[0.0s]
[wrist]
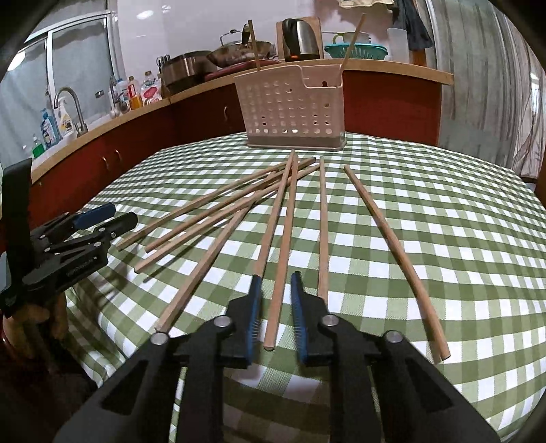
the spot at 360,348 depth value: 62 mm.
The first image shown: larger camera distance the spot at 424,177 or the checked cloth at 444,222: The spot at 424,177.
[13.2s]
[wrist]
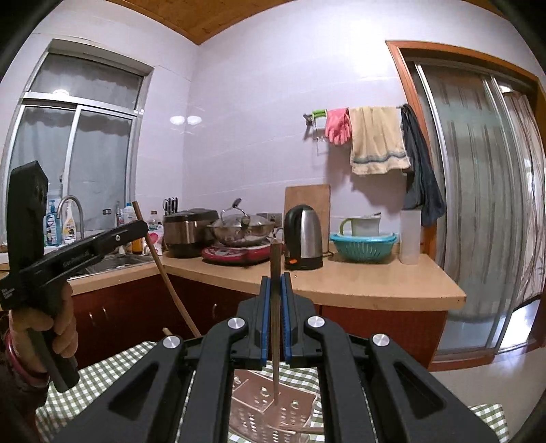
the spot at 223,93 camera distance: 1355 mm.
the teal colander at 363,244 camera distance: 731 mm.
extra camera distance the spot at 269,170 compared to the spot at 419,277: 688 mm.
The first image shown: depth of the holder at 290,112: 298 mm.
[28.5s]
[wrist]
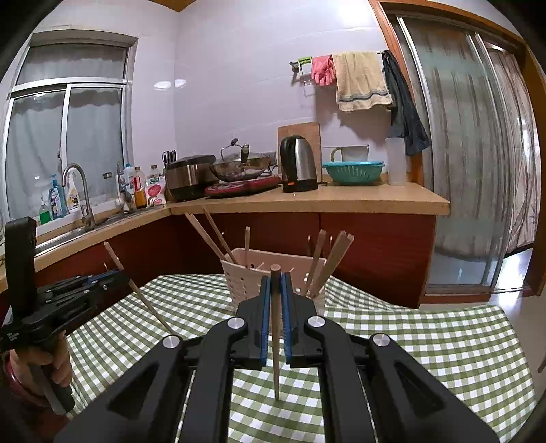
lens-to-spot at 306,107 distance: 1052 mm.
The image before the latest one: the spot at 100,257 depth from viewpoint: 121 mm.
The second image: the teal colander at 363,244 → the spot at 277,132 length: 843 mm.
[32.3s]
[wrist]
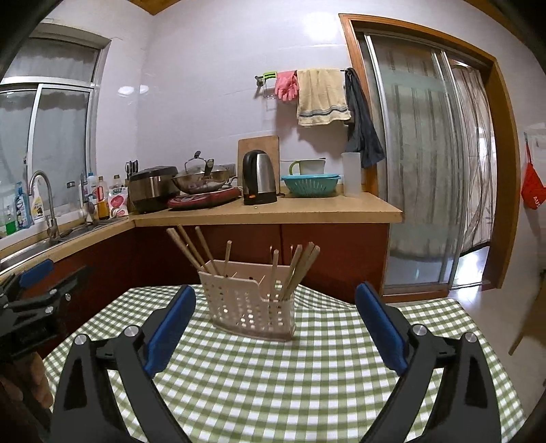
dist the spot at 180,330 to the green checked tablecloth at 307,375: 296 mm.
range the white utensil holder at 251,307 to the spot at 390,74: 1743 mm.
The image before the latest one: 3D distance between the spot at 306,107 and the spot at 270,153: 363 mm.
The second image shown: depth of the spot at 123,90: 1110 mm.
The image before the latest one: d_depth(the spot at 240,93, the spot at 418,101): 354 mm.
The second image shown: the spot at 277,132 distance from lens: 1174 mm.
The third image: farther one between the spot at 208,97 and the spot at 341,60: The spot at 208,97.
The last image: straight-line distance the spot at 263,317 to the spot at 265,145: 1027 mm.
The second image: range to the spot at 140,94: 1204 mm.
